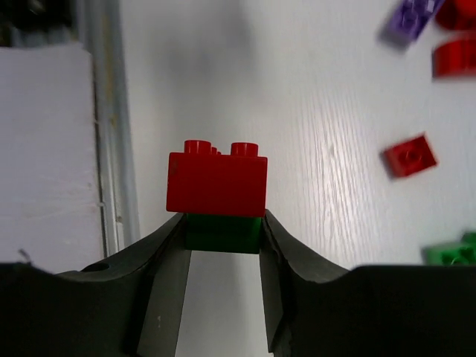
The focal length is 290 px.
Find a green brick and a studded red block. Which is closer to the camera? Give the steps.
Green brick: at (212, 233), depth: about 12.3 cm
Studded red block: at (210, 182), depth: about 9.7 cm
Depths: 9.7 < 12.3
Answer: studded red block
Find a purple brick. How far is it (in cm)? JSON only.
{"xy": [409, 21], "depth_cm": 27.1}
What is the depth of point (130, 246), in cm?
9.4
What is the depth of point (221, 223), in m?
0.121
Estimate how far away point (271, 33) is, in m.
0.307
